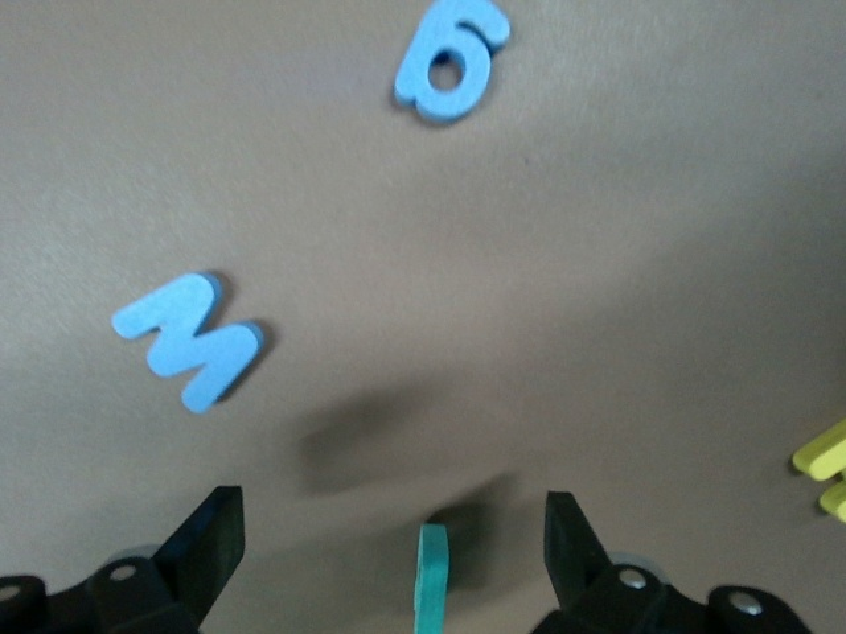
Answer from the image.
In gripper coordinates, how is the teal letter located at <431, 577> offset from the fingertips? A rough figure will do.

Right by 12 millimetres, down by 12 millimetres, back by 15 millimetres.

